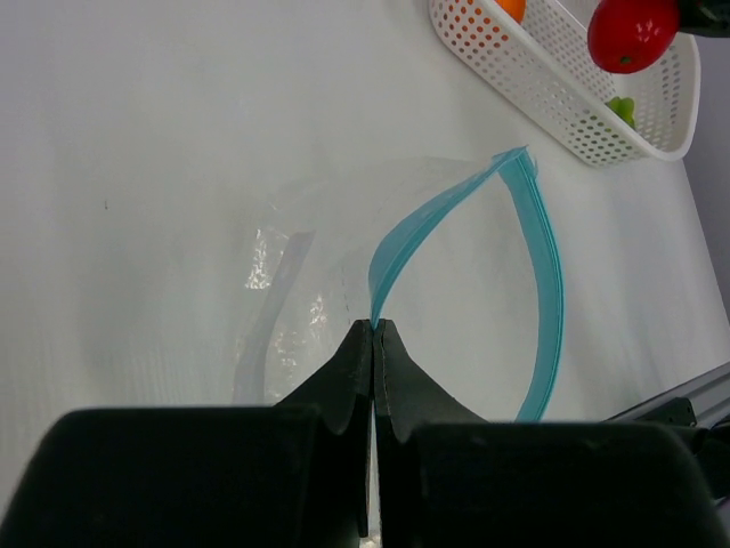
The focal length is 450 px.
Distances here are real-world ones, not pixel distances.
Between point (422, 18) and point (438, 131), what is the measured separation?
0.13 metres

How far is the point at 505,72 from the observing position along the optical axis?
1.484ft

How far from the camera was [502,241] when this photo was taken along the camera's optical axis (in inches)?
17.96

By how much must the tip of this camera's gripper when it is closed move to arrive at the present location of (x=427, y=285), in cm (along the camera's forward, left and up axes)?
(25.6, -5.0, 0.9)

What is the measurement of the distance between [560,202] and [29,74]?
496 mm

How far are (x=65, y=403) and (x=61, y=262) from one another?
8.9cm

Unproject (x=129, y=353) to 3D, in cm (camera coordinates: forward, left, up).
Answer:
(29.0, 15.9, -5.2)

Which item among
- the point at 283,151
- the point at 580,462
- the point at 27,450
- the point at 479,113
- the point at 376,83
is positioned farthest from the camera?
the point at 479,113

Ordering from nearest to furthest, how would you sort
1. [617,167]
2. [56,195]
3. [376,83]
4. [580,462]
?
[580,462], [56,195], [376,83], [617,167]

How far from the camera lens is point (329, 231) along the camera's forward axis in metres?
0.35

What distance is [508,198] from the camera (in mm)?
471

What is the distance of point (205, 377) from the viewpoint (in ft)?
1.01

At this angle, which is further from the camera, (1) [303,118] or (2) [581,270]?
(2) [581,270]

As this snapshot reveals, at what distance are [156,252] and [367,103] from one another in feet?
0.75

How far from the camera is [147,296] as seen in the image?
0.988ft

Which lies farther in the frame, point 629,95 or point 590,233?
point 629,95

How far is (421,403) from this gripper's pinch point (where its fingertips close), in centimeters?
6.9

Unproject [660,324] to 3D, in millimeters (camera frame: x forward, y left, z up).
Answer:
(555, -365, -63)

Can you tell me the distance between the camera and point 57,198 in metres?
0.29

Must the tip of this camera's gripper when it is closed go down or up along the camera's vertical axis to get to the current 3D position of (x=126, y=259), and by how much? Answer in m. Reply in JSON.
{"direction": "up", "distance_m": 0.029}

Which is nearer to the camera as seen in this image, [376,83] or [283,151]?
[283,151]

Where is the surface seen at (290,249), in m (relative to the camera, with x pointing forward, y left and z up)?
(0.339, 0.061, 0.019)

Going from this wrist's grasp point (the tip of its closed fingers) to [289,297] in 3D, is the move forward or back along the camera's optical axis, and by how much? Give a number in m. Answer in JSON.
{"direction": "forward", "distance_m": 0.171}

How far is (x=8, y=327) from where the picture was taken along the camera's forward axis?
264 millimetres

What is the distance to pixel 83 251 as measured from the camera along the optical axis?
28.9 centimetres

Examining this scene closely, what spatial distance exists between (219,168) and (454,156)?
23.0 centimetres

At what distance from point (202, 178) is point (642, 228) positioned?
53.6 cm
